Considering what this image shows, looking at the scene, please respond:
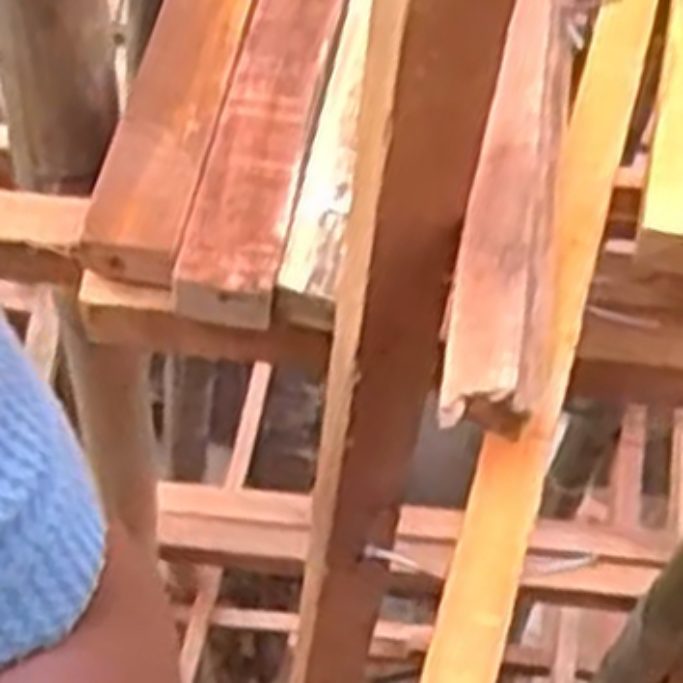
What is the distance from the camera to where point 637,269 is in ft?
2.598

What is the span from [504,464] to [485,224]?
120 mm

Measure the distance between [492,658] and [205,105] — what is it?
413 mm

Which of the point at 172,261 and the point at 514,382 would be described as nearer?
the point at 514,382

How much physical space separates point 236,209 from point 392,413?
0.155 meters

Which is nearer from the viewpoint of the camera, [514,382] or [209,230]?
[514,382]

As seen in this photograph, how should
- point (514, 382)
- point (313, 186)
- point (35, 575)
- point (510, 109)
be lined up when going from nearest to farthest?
point (35, 575), point (514, 382), point (510, 109), point (313, 186)

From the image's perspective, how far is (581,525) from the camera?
5.391 ft

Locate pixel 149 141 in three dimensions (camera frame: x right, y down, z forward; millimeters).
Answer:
(-119, -124, 867)

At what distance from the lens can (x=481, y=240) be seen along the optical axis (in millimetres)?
708

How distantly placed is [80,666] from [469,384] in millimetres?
373

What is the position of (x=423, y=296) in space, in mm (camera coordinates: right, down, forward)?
(45, -25, 773)

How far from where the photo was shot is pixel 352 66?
89.3 cm

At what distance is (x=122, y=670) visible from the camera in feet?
0.987

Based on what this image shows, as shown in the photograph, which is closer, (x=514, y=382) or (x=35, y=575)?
(x=35, y=575)

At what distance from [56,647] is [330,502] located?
654 millimetres

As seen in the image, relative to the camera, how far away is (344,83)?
0.893 m

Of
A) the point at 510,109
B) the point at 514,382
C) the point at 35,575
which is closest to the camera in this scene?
the point at 35,575

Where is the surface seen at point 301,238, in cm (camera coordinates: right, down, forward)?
(-2.3, -6.1, 83.3)

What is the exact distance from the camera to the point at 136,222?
82.6 centimetres

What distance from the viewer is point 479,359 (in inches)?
25.80

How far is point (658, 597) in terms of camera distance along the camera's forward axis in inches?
57.10

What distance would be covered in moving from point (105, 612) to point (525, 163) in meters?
0.473
